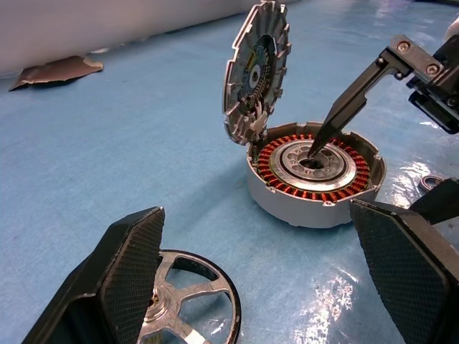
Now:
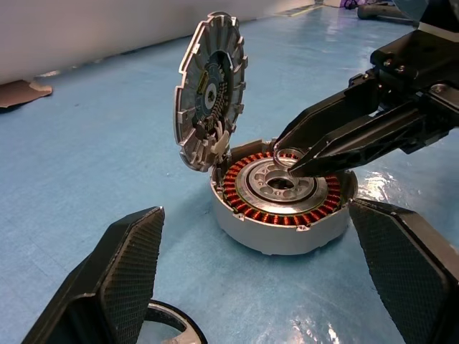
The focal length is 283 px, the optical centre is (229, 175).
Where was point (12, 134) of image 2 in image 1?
[70, 105]
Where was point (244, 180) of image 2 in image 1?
[277, 158]
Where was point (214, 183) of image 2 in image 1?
[250, 158]
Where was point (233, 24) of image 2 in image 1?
[281, 11]
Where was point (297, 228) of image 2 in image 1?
[324, 204]
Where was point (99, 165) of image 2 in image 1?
[145, 137]
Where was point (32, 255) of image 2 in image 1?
[89, 209]
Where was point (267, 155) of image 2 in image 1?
[301, 137]
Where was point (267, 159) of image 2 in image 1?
[300, 141]
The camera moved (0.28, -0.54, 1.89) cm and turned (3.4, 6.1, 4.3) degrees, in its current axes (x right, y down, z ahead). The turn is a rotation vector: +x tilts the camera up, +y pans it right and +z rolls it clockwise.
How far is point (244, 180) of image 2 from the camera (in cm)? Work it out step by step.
Same point in image 1: (277, 158)
Lens distortion: small
With the camera's turn undone = (277, 158) rotated by (-3.4, -6.1, -4.3) degrees = (246, 173)
Shift in y = 173 − 180 = -7 px, too small to triangulate
Estimated depth ≈ 19.2 cm
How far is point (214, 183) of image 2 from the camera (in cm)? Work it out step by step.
Same point in image 1: (250, 158)
Lens distortion: small
With the camera's turn undone = (250, 158) rotated by (-3.4, -6.1, -4.3) degrees = (219, 174)
Shift in y = 174 − 183 = -9 px, too small to triangulate
Estimated depth ≈ 19.4 cm
